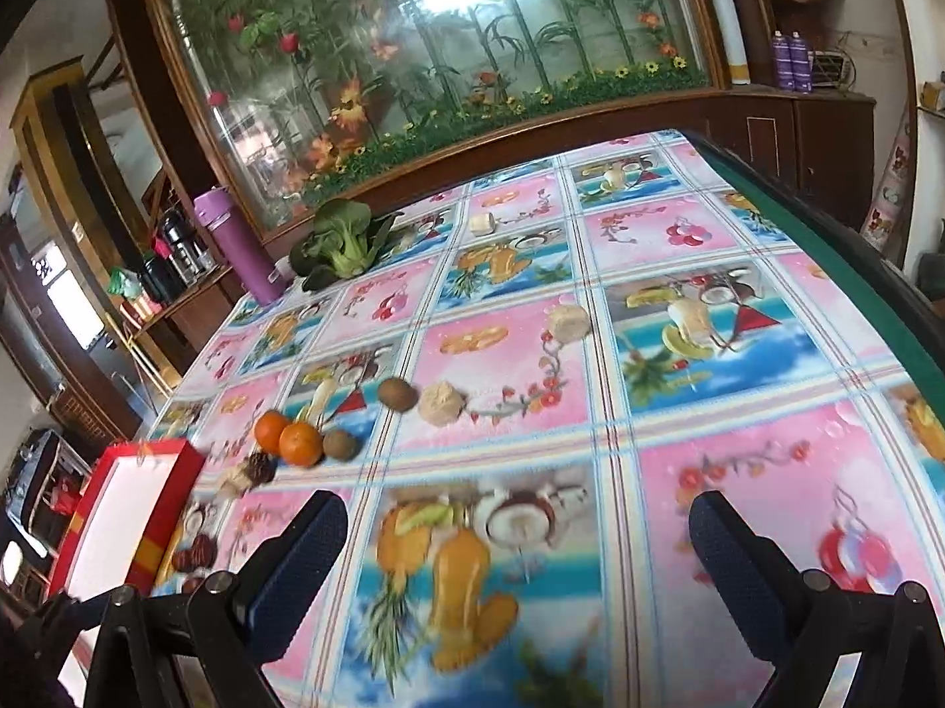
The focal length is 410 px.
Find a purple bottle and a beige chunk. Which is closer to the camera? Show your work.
Purple bottle: at (226, 224), depth ≈ 48.2 cm
Beige chunk: at (440, 406), depth ≈ 24.1 cm
Comparison: 24.1 < 48.2
Closer: beige chunk
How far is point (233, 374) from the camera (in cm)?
43.0
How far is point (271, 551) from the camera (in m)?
0.074
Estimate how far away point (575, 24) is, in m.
0.958
